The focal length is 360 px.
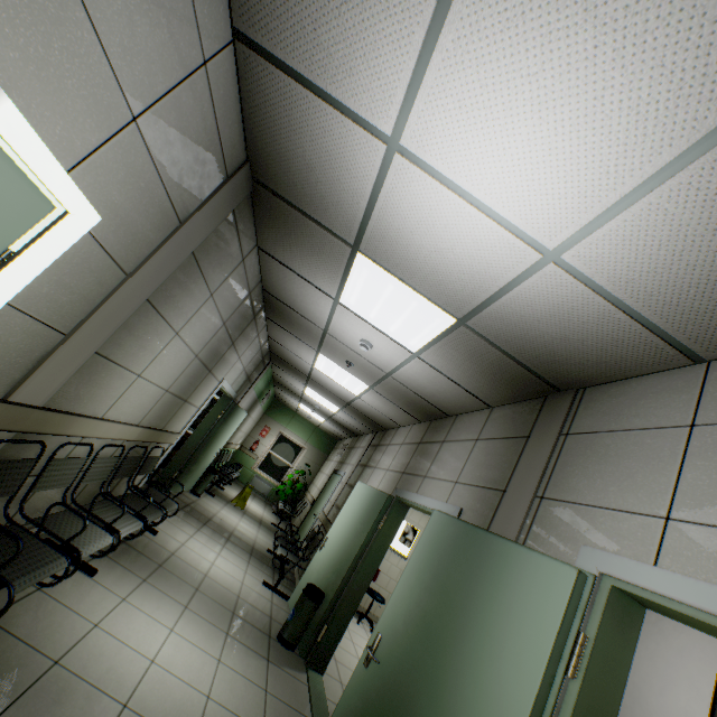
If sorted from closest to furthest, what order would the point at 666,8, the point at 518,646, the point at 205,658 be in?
the point at 666,8, the point at 518,646, the point at 205,658

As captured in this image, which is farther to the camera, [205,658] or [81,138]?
[205,658]

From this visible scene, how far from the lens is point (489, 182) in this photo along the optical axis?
5.63ft

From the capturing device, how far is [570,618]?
1641 mm

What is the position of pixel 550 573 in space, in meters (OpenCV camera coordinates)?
(0.97, 1.08, 1.81)

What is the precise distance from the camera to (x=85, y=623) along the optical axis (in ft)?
8.64

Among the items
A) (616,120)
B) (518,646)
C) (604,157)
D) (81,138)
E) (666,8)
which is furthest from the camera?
(518,646)

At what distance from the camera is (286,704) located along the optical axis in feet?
10.5

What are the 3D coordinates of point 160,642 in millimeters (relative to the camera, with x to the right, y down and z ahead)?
(-1619, 2326, 2936)

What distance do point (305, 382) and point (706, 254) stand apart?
7.29 meters

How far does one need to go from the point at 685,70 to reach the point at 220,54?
1991 mm

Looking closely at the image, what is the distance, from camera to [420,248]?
2.36 metres

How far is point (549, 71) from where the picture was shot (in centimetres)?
125

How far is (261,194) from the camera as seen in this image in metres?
2.87

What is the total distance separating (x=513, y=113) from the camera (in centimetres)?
142

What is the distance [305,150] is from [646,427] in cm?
255

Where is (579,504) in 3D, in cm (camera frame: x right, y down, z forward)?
(127, 84, 206)

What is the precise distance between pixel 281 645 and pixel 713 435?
15.1 feet

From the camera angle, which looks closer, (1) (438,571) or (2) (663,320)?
(2) (663,320)

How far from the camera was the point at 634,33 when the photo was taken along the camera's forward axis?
42.2 inches

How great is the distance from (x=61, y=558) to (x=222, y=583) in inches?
114

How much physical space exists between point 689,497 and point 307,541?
6.84 m

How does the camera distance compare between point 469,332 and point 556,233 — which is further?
point 469,332
